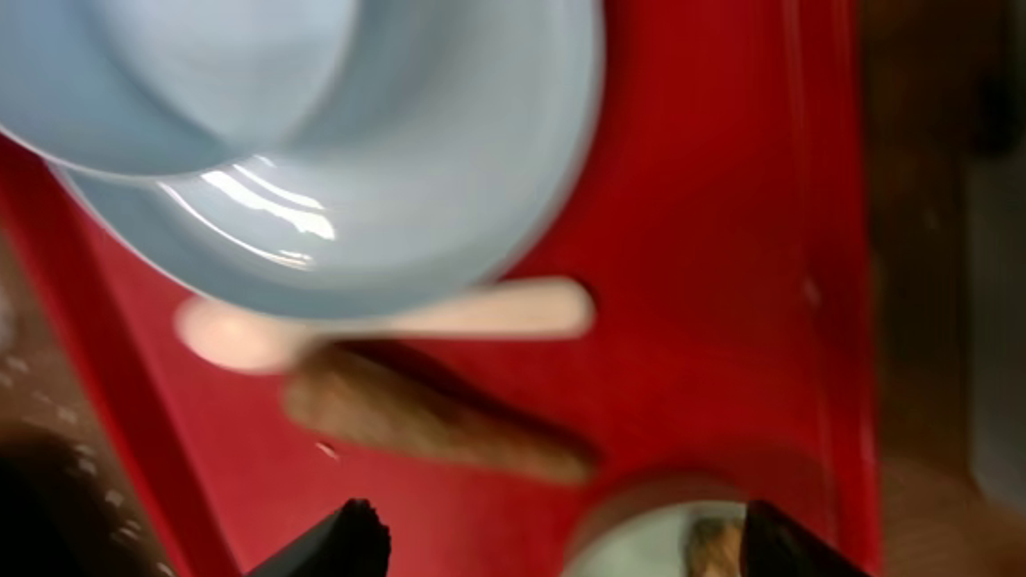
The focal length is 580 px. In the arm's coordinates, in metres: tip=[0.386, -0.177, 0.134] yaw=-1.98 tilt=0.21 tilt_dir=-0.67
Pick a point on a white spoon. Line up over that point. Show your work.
White spoon: at (524, 309)
Where the gripper would land: (542, 321)
Gap right in the picture ≈ -0.007 m
Gap up in the picture ≈ 0.004 m
Picture right, in the arm's axes = (cos(yaw), sin(yaw)) = (cos(-1.98), sin(-1.98)) = (-0.398, -0.917)
Picture up, in the arm's axes = (-sin(yaw), cos(yaw)) = (0.917, -0.398)
Move = gap right × picture right + gap up × picture up = -0.007 × (-0.398, -0.917) + 0.004 × (0.917, -0.398) = (0.006, 0.005) m
Target = tip + move = (0.386, -0.177) + (0.006, 0.005) = (0.392, -0.172) m
Distance to move = √(0.006² + 0.005²) = 0.008 m
Lined up before the move (within 0.02 m)? 0.008 < 0.02, so yes
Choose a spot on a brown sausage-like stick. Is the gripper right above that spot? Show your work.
Brown sausage-like stick: at (354, 401)
Where the gripper would land: (542, 321)
Gap right in the picture ≈ -0.068 m
Gap up in the picture ≈ -0.024 m
Picture right, in the arm's axes = (cos(yaw), sin(yaw)) = (cos(-1.98), sin(-1.98)) = (-0.398, -0.917)
Picture up, in the arm's axes = (-sin(yaw), cos(yaw)) = (0.917, -0.398)
Move = gap right × picture right + gap up × picture up = -0.068 × (-0.398, -0.917) + (-0.024) × (0.917, -0.398) = (0.005, 0.072) m
Target = tip + move = (0.386, -0.177) + (0.005, 0.072) = (0.391, -0.105) m
Distance to move = √(0.005² + 0.072²) = 0.072 m
Lined up (within 0.02 m)? 0.072 ≥ 0.02, so no
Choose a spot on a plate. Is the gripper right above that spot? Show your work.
Plate: at (358, 222)
Where the gripper would land: (542, 321)
Gap right in the picture ≈ -0.069 m
Gap up in the picture ≈ 0.038 m
Picture right, in the arm's axes = (cos(yaw), sin(yaw)) = (cos(-1.98), sin(-1.98)) = (-0.398, -0.917)
Picture up, in the arm's axes = (-sin(yaw), cos(yaw)) = (0.917, -0.398)
Move = gap right × picture right + gap up × picture up = -0.069 × (-0.398, -0.917) + 0.038 × (0.917, -0.398) = (0.062, 0.048) m
Target = tip + move = (0.386, -0.177) + (0.062, 0.048) = (0.448, -0.129) m
Distance to move = √(0.062² + 0.048²) = 0.078 m
Lined up (within 0.02 m)? 0.078 ≥ 0.02, so no
